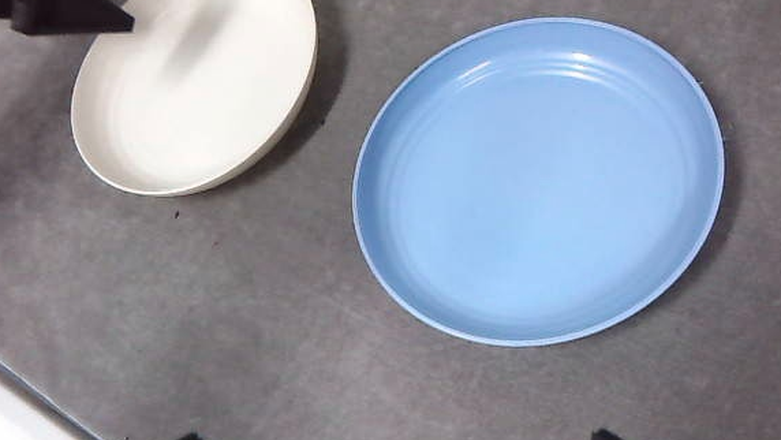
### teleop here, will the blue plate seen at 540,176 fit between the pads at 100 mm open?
No.

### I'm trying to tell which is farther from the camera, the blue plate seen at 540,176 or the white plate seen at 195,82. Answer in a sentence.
The white plate is farther.

